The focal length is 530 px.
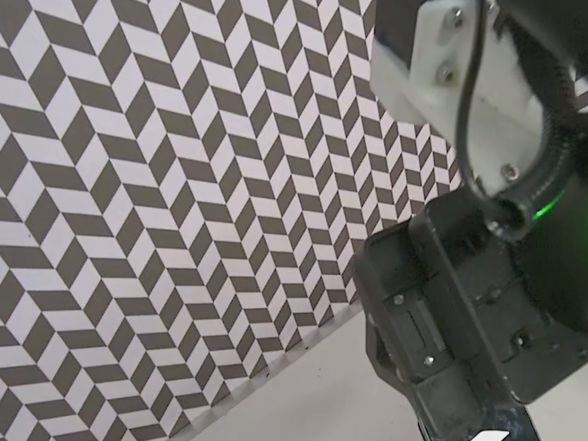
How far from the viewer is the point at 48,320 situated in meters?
0.48

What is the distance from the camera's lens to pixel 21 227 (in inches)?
17.73

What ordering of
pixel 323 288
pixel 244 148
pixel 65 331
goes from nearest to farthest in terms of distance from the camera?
1. pixel 65 331
2. pixel 244 148
3. pixel 323 288

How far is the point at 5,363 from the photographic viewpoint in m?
0.47

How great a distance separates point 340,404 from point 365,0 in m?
0.37

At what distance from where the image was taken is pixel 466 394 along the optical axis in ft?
0.56

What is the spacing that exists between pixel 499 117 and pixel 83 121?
37.4cm

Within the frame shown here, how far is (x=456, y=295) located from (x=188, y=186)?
0.38 meters

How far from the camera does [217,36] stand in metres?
0.49

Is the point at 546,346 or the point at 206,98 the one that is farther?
the point at 206,98

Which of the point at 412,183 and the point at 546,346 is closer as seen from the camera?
the point at 546,346

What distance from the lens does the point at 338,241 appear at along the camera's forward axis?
2.047 ft

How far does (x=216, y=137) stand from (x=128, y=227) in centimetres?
10.5

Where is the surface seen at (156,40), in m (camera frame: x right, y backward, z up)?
(-0.096, -0.465, 0.123)

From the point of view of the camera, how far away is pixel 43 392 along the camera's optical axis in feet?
1.61

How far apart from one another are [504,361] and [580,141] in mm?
66

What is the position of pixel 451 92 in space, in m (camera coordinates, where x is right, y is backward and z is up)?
(0.052, -0.173, 0.038)

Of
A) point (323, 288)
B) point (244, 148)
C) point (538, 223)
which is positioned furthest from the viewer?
point (323, 288)

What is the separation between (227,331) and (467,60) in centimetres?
46.1

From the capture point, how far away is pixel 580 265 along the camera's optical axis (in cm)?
13.4

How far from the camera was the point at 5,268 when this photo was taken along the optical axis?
45.1cm

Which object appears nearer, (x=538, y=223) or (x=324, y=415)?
(x=538, y=223)

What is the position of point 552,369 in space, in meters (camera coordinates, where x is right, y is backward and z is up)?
(0.083, -0.155, -0.044)
